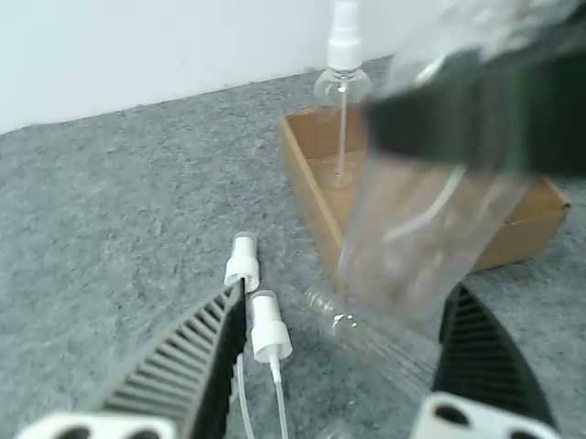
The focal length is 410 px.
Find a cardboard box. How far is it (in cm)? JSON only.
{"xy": [532, 224], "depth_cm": 23.8}
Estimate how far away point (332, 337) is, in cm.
24.0
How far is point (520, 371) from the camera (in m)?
0.084
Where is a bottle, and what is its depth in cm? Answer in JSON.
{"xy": [342, 86], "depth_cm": 28.0}
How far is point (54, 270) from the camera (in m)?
0.276
